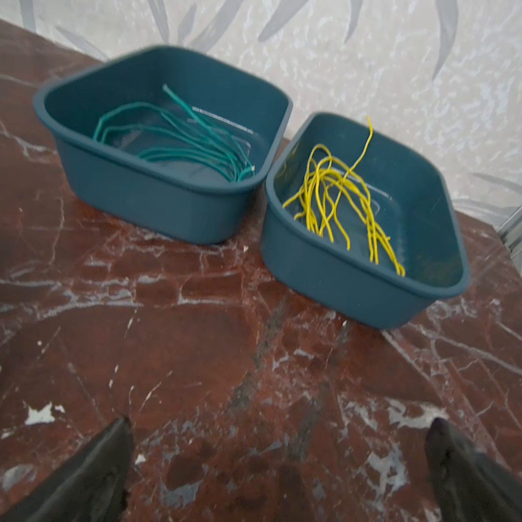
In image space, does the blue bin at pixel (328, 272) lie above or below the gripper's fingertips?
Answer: Above.
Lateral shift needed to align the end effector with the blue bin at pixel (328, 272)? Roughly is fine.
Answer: 0.04 m right.
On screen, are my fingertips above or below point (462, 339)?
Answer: Below.
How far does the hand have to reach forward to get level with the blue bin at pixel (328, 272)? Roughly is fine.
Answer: 0.12 m.
